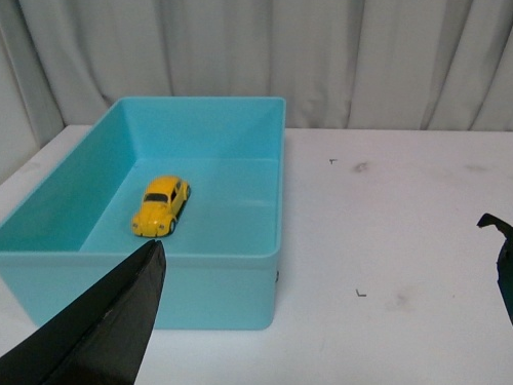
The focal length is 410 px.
Query: When the toy is moved to the teal bin at column 68, row 233, does it go right or left in the photo?
a) right b) left
Result: b)
Query: Quick check: is the toy narrow enough for fingers that open to 1.9 cm?
a) No b) Yes
Result: a)
